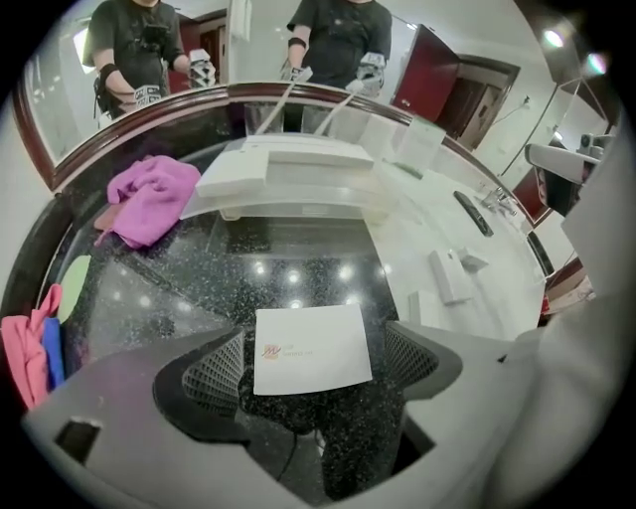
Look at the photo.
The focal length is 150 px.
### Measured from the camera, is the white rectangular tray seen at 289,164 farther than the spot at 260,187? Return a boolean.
true

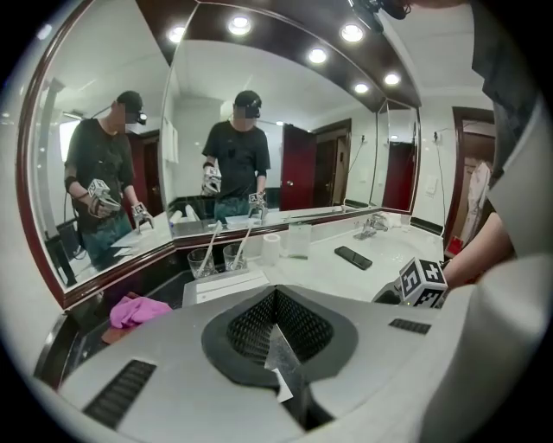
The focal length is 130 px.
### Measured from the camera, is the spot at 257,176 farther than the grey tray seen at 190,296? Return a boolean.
true

